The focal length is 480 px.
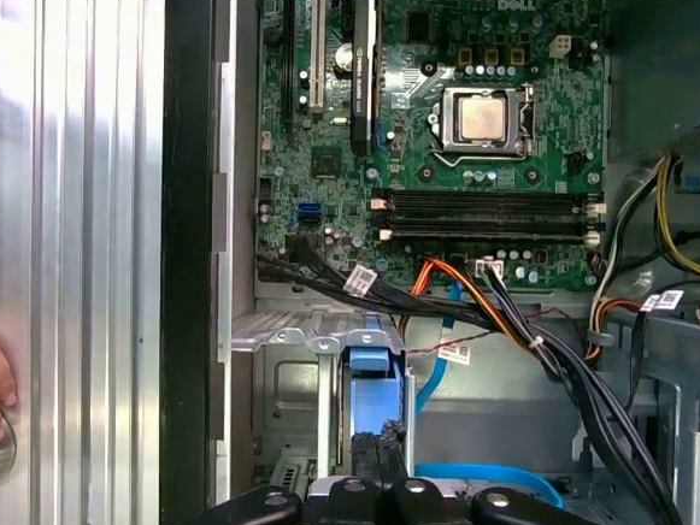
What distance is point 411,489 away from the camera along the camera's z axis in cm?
11.6

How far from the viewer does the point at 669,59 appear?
0.28m

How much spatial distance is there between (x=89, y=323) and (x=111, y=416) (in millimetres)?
74

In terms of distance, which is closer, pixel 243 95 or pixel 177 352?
pixel 177 352

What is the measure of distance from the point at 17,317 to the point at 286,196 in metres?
0.23

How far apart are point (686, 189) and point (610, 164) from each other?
0.06 metres

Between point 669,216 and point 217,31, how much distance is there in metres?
0.33

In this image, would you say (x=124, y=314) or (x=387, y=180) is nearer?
(x=387, y=180)

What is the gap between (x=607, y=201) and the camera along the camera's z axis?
347 mm

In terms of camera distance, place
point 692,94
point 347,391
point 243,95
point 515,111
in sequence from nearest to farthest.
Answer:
point 347,391, point 692,94, point 243,95, point 515,111

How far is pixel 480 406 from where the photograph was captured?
35.8cm

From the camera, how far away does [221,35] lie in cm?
18.8

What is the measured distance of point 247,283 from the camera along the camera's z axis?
1.070ft

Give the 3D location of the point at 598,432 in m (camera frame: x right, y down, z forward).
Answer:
(0.127, 0.087, 0.241)

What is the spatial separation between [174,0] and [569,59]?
0.27 metres

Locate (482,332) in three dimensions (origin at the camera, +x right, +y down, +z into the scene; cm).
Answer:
(8.3, 4.4, 30.0)

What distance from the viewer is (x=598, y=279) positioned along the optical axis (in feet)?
1.10

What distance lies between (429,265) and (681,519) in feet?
0.58

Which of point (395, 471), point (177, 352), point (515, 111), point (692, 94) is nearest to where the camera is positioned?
point (395, 471)

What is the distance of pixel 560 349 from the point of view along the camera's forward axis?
28.3 cm

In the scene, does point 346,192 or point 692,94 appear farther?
point 346,192

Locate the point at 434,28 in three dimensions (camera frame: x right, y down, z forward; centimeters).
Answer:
(6.0, -16.6, 33.8)

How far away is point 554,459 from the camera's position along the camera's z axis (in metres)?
0.36
